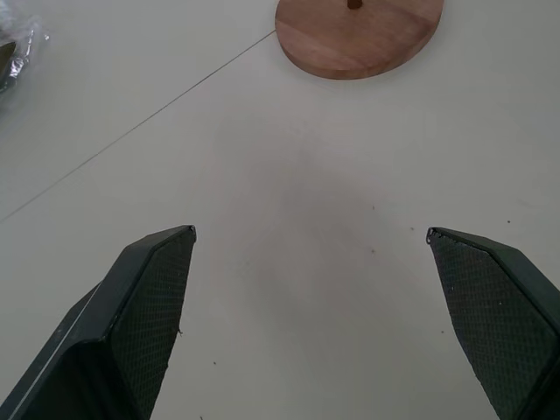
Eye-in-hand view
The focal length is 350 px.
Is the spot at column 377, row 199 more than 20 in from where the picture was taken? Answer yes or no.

no

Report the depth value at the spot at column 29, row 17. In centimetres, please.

43.9 cm

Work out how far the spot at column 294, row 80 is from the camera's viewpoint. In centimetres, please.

28.8 cm

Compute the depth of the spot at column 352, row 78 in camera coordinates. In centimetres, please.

27.1 cm

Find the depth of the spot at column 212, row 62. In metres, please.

0.321 m

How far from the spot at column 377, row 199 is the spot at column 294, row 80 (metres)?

0.133 m

